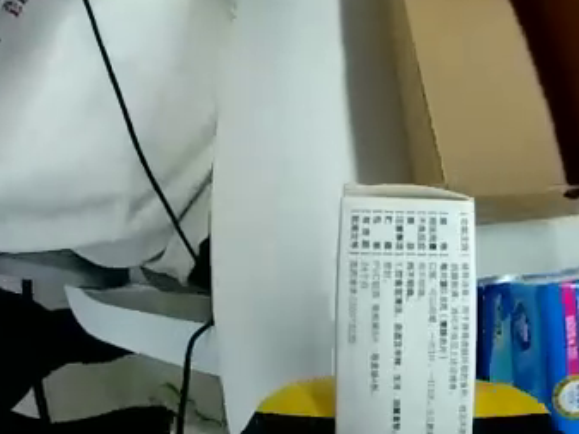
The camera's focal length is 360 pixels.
> quick q: the surface at column 117, row 112 under 20 inches from the cam?
Yes
> quick q: the surface at column 548, row 153 under 4 inches from the cam?
No
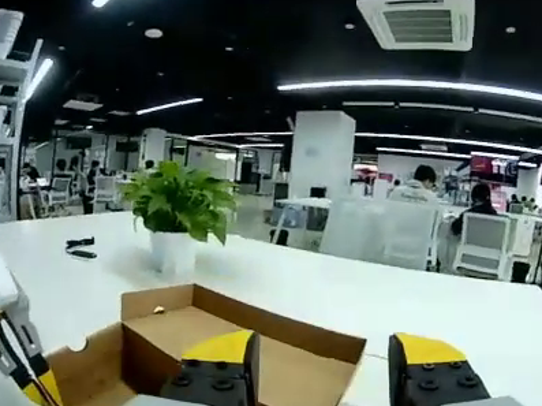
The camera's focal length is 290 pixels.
> quick q: the surface at column 301, row 130 under 300 inches from the cam?
Yes
> quick q: the surface at column 524, row 41 under 40 inches from the cam?
No
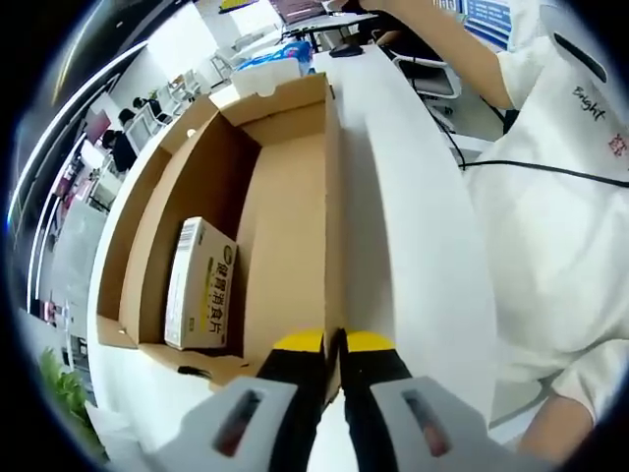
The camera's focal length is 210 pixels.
> quick q: the surface at column 407, row 273 under 4 inches from the cam?
No
> quick q: the surface at column 391, row 87 under 21 inches from the cam?
Yes
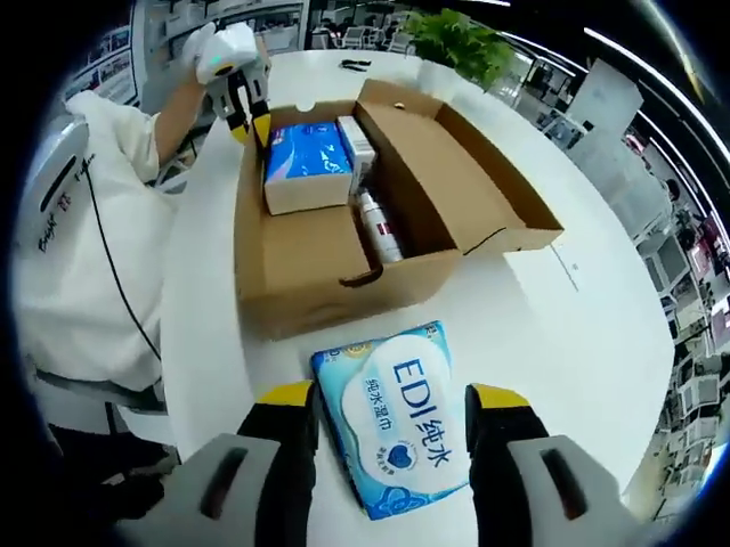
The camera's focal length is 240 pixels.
> quick q: the surface at column 355, row 245 under 20 inches from the cam?
Yes
> quick q: the surface at column 348, row 348 under 3 inches from the cam?
No
